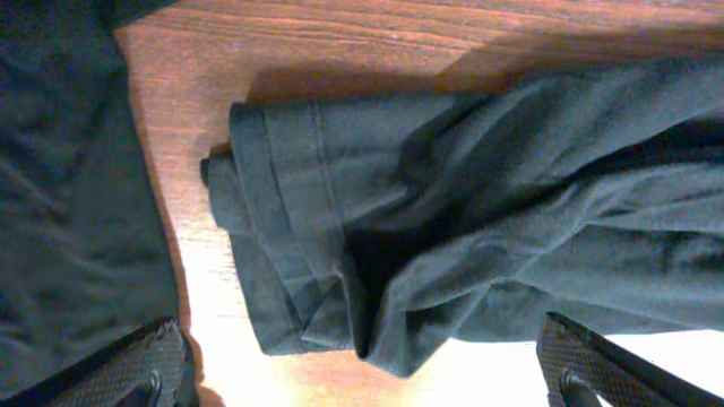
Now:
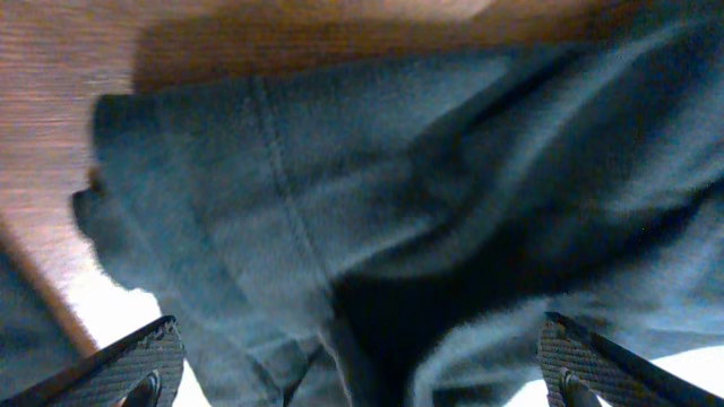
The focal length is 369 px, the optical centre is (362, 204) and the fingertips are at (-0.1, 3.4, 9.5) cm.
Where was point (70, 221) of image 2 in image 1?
[195, 178]
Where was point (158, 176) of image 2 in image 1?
[258, 143]
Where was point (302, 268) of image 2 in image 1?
[328, 212]
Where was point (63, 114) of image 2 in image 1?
[208, 114]
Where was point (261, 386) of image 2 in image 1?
[289, 316]
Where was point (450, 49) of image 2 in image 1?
[424, 91]
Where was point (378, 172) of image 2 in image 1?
[378, 158]
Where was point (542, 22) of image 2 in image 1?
[478, 79]
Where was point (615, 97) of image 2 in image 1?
[511, 120]
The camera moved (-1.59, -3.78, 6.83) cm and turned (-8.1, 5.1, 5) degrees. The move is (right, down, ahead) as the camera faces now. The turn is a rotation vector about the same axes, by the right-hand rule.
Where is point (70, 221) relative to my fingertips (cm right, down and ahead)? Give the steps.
Match in image 1: (195, 178)
Lens distortion: small
Corrected for the turn = (195, 178) rotated by (8.1, -5.1, -5) degrees = (146, 140)
Shift in y = 140 - 221 = -81 px
Pixels from centre = 140 - 204 = -64 px
Depth = (focal length · move down - pixels from centre · move ahead) / shift = (369 · (-3.78) - (-64) · 6.83) / (-81) = (-1394.82 - (-437.12)) / (-81) = -957.7 / (-81) = 11.8 cm
Right of the camera ≈ -9.5 cm
Down from the camera ≈ 0.5 cm
Offset = (right, down, depth) - fingertips = (-9.5, 0.5, 11.8) - (-0.1, 3.4, 9.5) = (-9.4, -2.9, 2.3) cm
Would closing now pinch that exact spot? no
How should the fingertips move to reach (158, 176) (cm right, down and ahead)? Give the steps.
Match in image 1: (258, 143)
Lens distortion: small
Corrected for the turn = (258, 143) rotated by (8.1, -5.1, -5) degrees = (210, 97)
Shift in y = 97 - 176 = -79 px
Pixels from centre = 97 - 204 = -107 px
Depth = (focal length · move down - pixels from centre · move ahead) / shift = (369 · (-3.78) - (-107) · 6.83) / (-79) = (-1394.82 - (-730.81)) / (-79) = -664.01 / (-79) = 8.4 cm
Right of the camera = (x - centre x) · depth / focal length = (158 - 362) · 8.4 / 369 = -4.6 cm
Down from the camera = (y - centre y) · depth / focal length = (176 - 204) · 8.4 / 369 = -0.6 cm
Offset = (right, down, depth) - fingertips = (-4.6, -0.6, 8.4) - (-0.1, 3.4, 9.5) = (-4.5, -4.0, -1.1) cm
Would closing now pinch that exact spot? no
